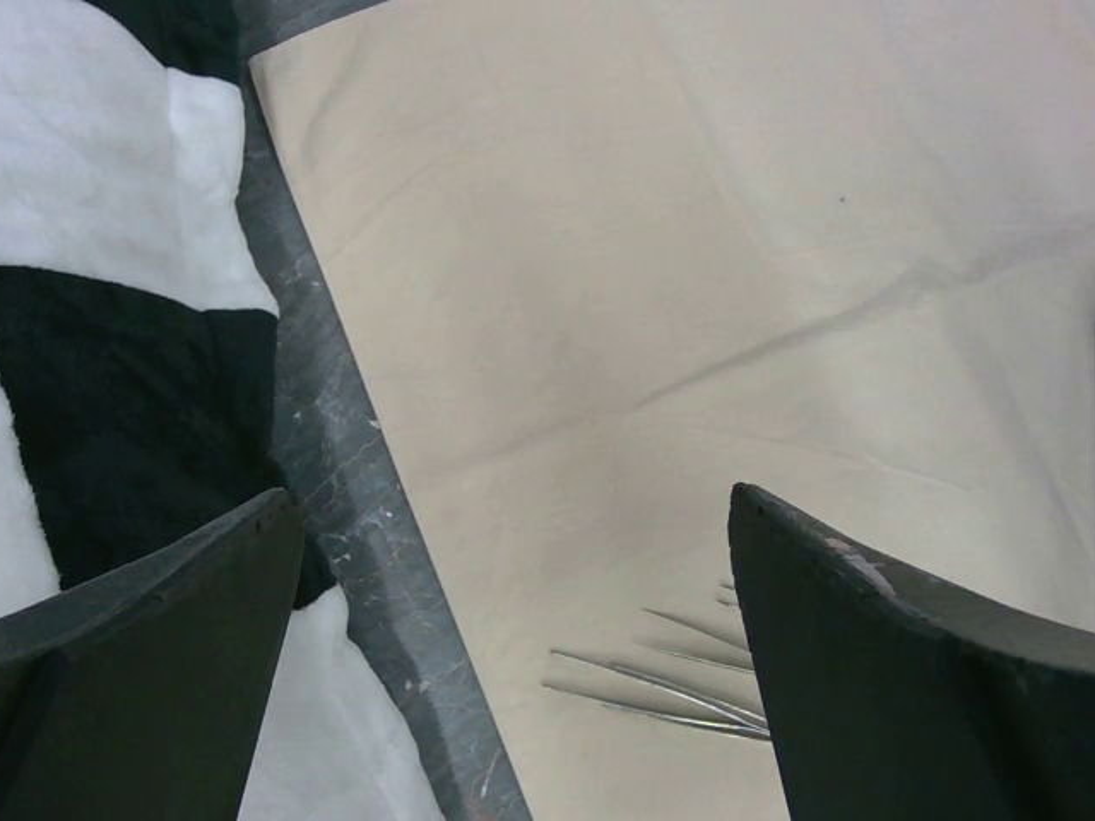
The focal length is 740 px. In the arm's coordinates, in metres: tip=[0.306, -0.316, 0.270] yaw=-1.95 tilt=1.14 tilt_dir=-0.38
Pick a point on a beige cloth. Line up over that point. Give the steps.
Beige cloth: at (734, 238)
Spot straight below the gripper: (518, 568)
Error right in the picture ≈ 0.127 m
Error up in the picture ≈ 0.186 m
Picture right, in the arm's axes = (cos(yaw), sin(yaw)) = (cos(-1.95), sin(-1.95)) = (-0.370, -0.929)
Picture up, in the arm's axes = (-sin(yaw), cos(yaw)) = (0.929, -0.370)
Move = error right × picture right + error up × picture up = 0.127 × (-0.370, -0.929) + 0.186 × (0.929, -0.370) = (0.126, -0.187) m
New position = tip + move = (0.306, -0.316) + (0.126, -0.187) = (0.432, -0.503) m
Distance to move = √(0.126² + (-0.187)²) = 0.225 m
Lined up to begin with (within 0.02 m)? 0.225 ≥ 0.02, so no
